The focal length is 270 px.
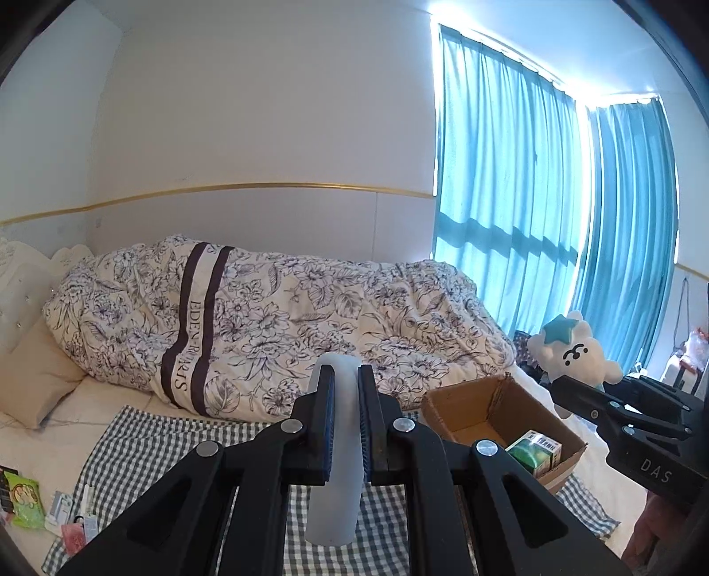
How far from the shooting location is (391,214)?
1328 millimetres

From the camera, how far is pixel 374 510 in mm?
382

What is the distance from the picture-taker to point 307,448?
2.80 inches

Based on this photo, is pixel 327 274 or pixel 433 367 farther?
pixel 327 274

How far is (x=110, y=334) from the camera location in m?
0.569

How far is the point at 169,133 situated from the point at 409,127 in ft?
4.180

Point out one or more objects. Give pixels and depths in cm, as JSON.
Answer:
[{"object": "pale bent silicone strip", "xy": [333, 496], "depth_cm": 10.0}]

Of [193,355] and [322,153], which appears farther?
[322,153]

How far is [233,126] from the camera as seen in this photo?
107.1cm

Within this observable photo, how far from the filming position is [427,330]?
0.770 m

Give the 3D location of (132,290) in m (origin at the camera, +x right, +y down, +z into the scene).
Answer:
(-0.712, -0.045, 0.721)

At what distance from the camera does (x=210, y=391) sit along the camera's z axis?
0.561 m

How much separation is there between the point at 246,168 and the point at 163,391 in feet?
3.502

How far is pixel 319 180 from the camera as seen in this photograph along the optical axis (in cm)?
122.8

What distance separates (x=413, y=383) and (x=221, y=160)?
1.286 meters

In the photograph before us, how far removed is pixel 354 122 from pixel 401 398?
4.115 ft

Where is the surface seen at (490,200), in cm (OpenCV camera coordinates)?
(91.5, -64.4, 144.2)

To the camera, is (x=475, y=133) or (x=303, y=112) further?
(x=475, y=133)
